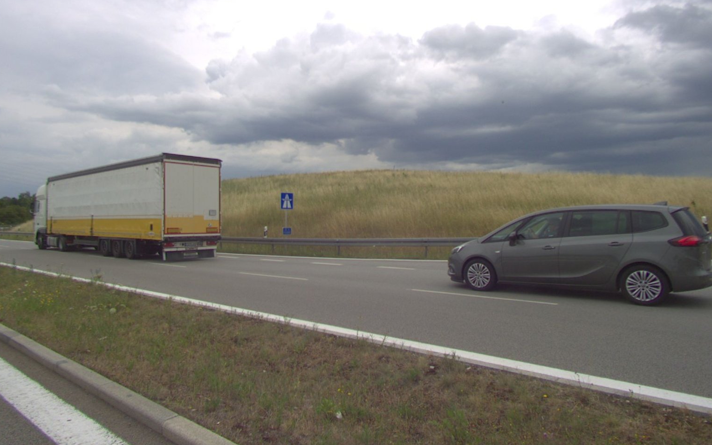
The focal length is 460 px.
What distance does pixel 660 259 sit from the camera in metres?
7.53

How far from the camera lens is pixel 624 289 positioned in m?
7.91

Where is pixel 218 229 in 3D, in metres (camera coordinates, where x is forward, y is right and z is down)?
(17.48, -5.26, 0.27)

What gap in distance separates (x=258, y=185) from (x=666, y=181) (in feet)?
124

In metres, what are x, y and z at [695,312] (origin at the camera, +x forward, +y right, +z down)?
(7.08, 4.92, 1.26)

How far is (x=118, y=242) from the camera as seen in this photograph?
64.1 ft

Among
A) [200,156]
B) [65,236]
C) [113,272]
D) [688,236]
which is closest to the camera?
[688,236]

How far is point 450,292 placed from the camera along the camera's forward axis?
30.5 feet

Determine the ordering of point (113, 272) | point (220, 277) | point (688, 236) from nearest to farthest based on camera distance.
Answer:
1. point (688, 236)
2. point (220, 277)
3. point (113, 272)

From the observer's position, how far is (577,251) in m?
8.26

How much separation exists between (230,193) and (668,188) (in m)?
26.3

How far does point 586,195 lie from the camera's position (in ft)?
92.8

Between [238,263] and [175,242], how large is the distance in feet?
7.84

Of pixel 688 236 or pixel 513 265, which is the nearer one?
pixel 688 236

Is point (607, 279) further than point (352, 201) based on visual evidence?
No

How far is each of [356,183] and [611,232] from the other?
3653 centimetres

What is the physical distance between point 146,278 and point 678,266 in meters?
11.6

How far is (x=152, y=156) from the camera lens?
17.5 meters

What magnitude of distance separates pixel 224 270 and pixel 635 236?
11.4 metres

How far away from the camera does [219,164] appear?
1789 cm

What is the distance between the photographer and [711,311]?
716 cm

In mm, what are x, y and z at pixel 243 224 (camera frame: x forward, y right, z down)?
(32425, -7952, 139)

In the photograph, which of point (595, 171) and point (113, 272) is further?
point (595, 171)
